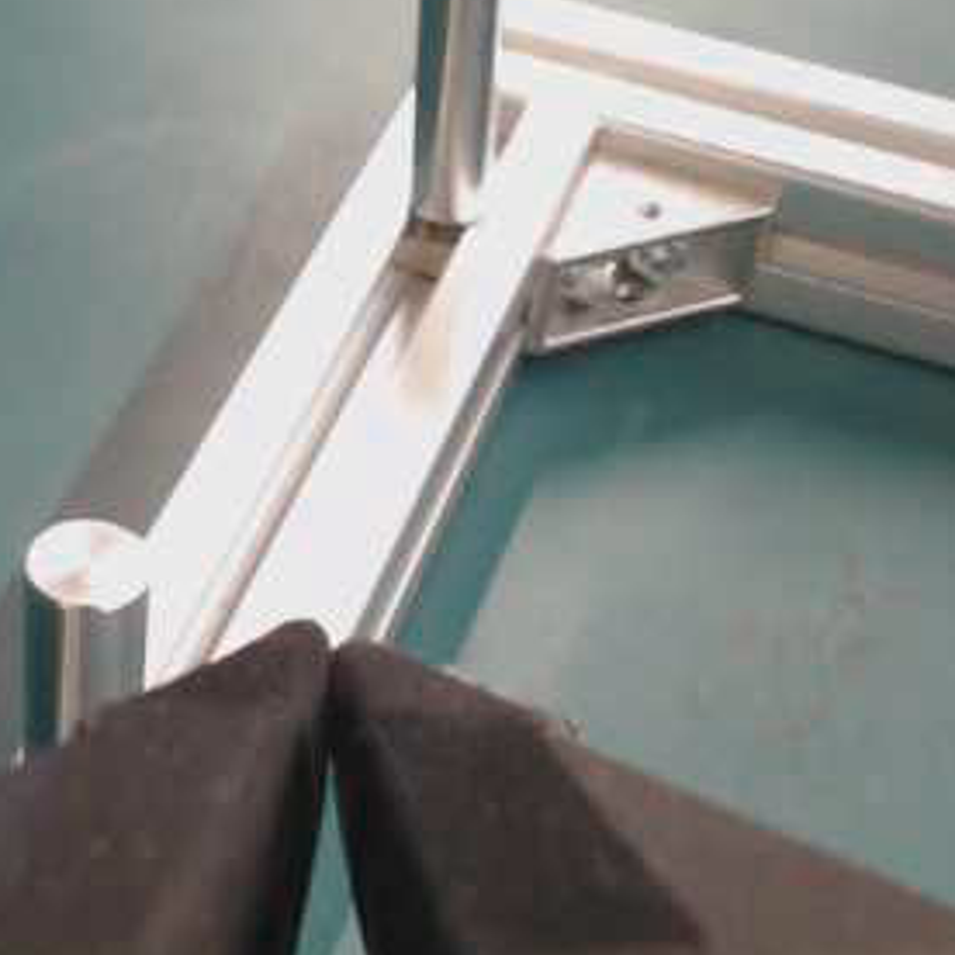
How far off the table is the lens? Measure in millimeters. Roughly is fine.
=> Roughly 231 mm
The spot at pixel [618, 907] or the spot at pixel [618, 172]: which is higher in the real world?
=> The spot at pixel [618, 907]
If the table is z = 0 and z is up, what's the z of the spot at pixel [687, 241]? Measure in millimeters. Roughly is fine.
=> Roughly 16 mm
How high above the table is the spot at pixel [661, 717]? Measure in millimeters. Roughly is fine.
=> Roughly 0 mm
